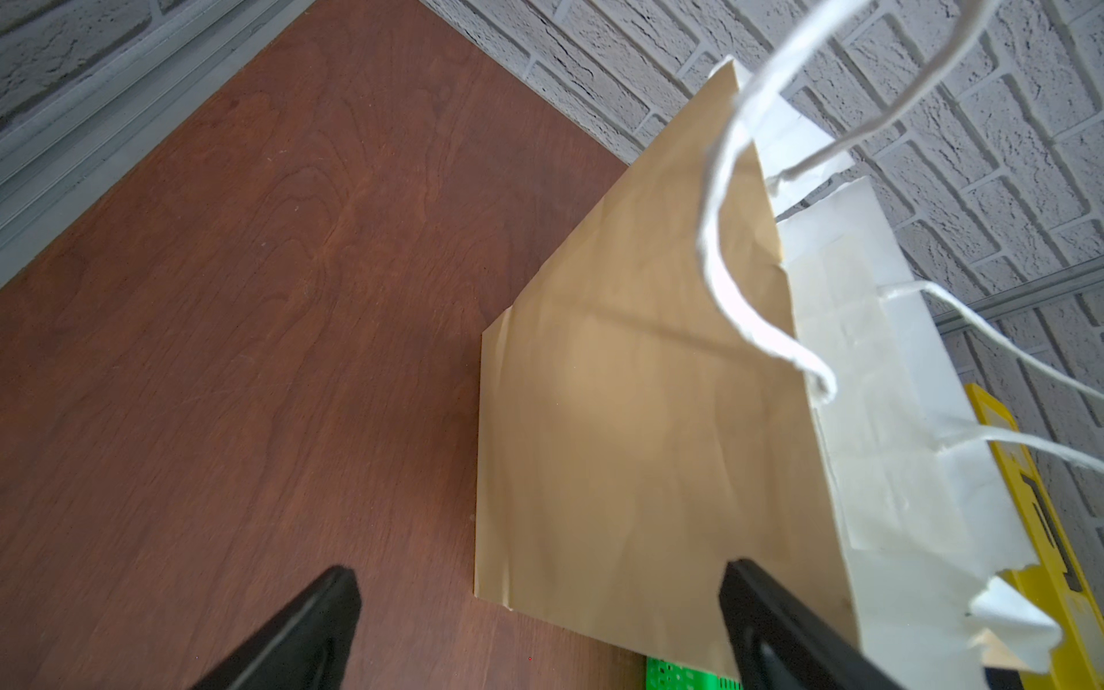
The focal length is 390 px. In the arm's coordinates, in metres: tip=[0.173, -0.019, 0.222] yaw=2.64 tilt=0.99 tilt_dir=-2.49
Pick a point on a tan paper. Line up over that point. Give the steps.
Tan paper: at (653, 470)
Where the gripper would land: (379, 545)
Error right in the picture ≈ 0.062 m
Error up in the picture ≈ 0.028 m
Picture right, in the arm's axes = (cos(yaw), sin(yaw)) = (cos(2.64), sin(2.64)) = (-0.877, 0.481)
Picture up, in the arm's axes = (-sin(yaw), cos(yaw)) = (-0.481, -0.877)
Move = error right × picture right + error up × picture up = 0.062 × (-0.877, 0.481) + 0.028 × (-0.481, -0.877) = (-0.068, 0.005) m
New position = tip + move = (0.173, -0.019) + (-0.068, 0.005) = (0.105, -0.014) m
Distance to move = √((-0.068)² + 0.005²) = 0.068 m
Lined up before the move (within 0.02 m)? 0.068 ≥ 0.02, so no
